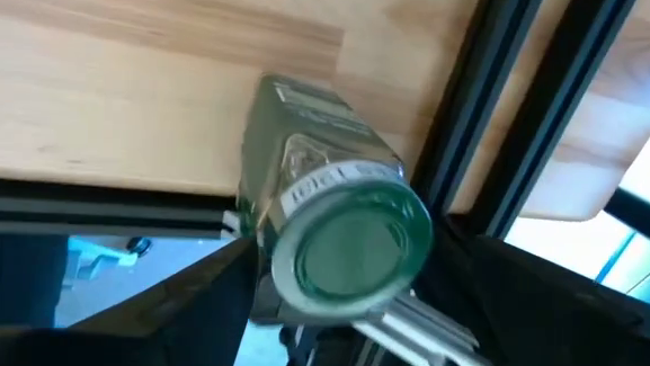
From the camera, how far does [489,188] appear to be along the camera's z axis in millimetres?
234

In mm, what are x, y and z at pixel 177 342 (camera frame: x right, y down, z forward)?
(-24, 26, 60)

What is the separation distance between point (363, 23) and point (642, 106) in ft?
0.660

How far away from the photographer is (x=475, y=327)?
0.513ft

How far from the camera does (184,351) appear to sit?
0.202ft

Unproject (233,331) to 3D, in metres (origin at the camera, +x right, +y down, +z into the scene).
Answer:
(-0.020, 0.033, 0.082)

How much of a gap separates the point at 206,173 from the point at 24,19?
9.6 cm

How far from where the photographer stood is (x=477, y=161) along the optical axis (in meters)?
0.225

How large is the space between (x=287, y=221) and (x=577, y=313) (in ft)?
0.223

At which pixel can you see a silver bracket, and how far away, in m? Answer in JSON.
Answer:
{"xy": [423, 329], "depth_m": 0.152}

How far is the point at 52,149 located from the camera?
0.175m

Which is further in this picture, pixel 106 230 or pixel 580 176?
pixel 580 176

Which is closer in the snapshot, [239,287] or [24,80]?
[239,287]

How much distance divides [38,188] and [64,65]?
6.5cm

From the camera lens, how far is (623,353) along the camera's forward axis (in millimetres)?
58

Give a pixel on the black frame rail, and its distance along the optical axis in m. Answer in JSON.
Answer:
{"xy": [465, 116], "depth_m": 0.190}

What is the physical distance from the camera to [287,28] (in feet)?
0.549

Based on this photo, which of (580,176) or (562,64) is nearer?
(562,64)

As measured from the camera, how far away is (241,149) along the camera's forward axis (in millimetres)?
193

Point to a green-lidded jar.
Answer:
[343,250]
